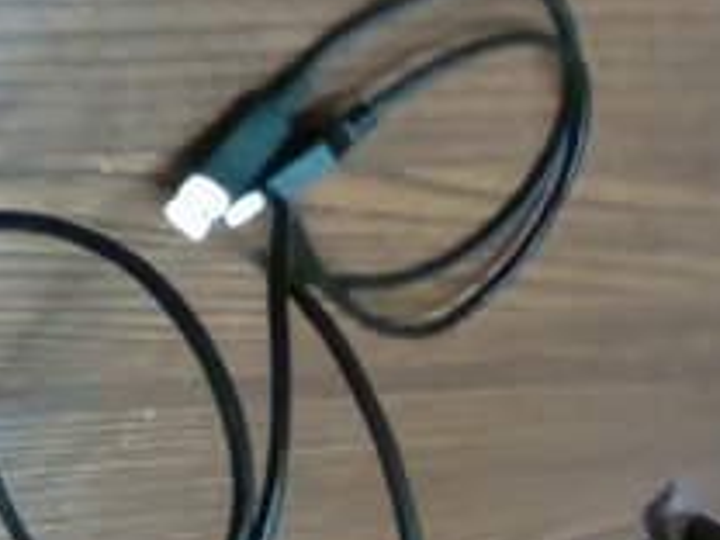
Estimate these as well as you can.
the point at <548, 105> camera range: 35 centimeters
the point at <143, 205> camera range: 29 centimeters
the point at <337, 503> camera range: 40 centimeters
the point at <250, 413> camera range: 35 centimeters
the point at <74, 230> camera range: 28 centimeters
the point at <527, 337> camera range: 41 centimeters
